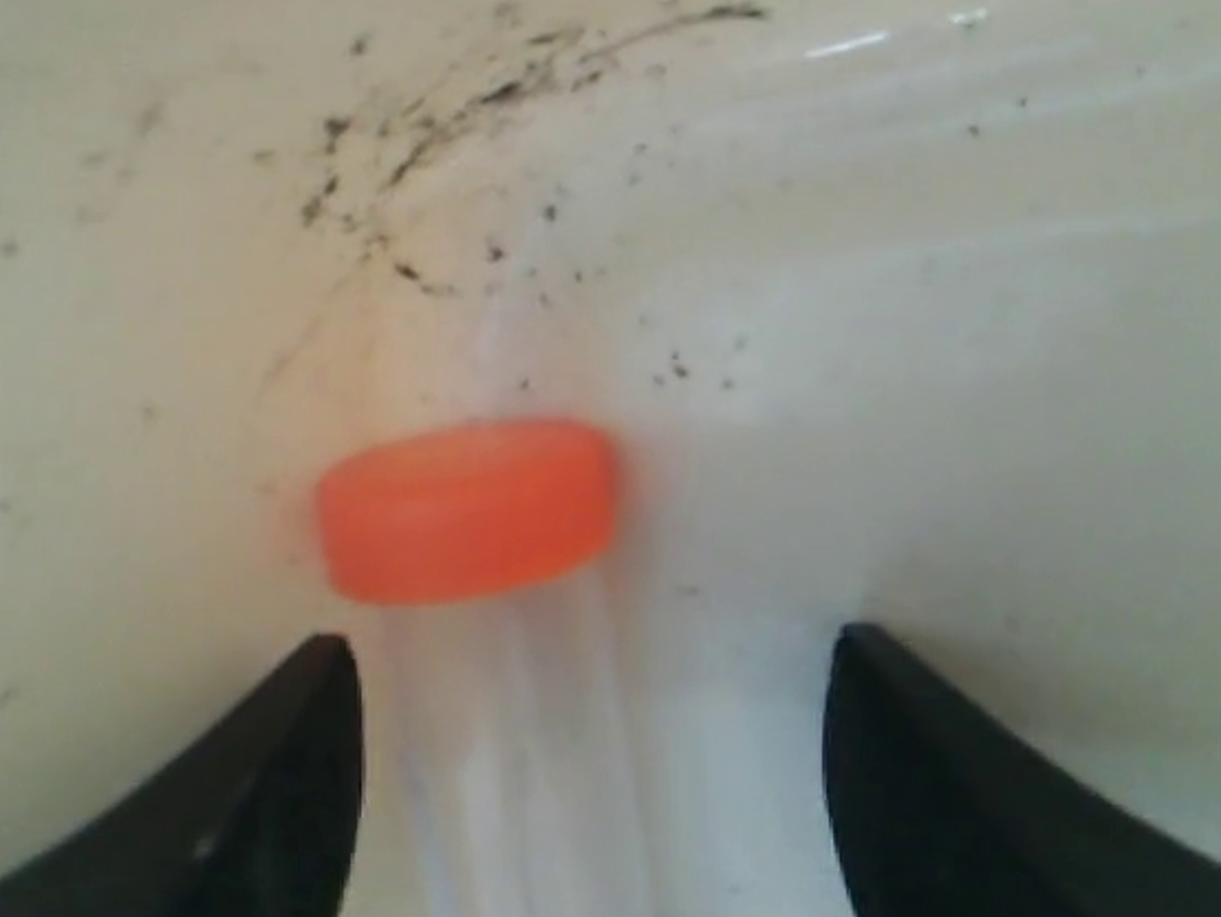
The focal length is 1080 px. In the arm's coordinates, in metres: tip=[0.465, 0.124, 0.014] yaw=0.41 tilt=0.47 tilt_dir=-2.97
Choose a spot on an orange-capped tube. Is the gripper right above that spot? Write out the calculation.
Orange-capped tube: pixel (466, 510)
Going straight down, the gripper lands at: (617, 680)
Error right in the image ≈ -0.009 m
Error up in the image ≈ 0.026 m
Image right, in the arm's axes = (cos(yaw), sin(yaw)) = (cos(0.41), sin(0.41)) = (0.917, 0.399)
Image up, in the arm's axes = (-sin(yaw), cos(yaw)) = (-0.399, 0.917)
Move = error right * image right + error up * image up = -0.009 * (0.917, 0.399) + 0.026 * (-0.399, 0.917) = (-0.019, 0.020) m
Target = tip + move = (0.465, 0.124) + (-0.019, 0.020) = (0.446, 0.144) m
Distance to move = sqrt((-0.019)^2 + 0.020^2) = 0.028 m
Lined up (within 0.02 m)? 0.028 >= 0.02, so no
